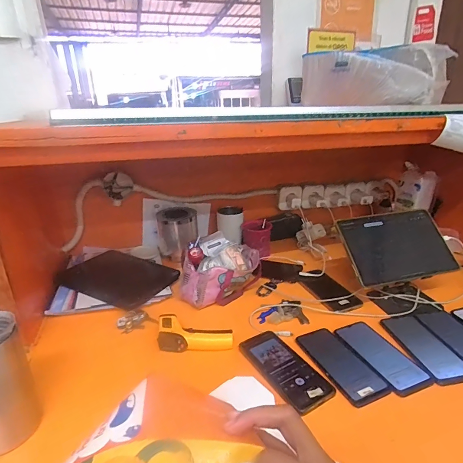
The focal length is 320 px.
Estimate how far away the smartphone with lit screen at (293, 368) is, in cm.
52.6
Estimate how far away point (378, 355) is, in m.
0.541
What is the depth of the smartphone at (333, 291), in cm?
73.6
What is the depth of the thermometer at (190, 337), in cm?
59.4
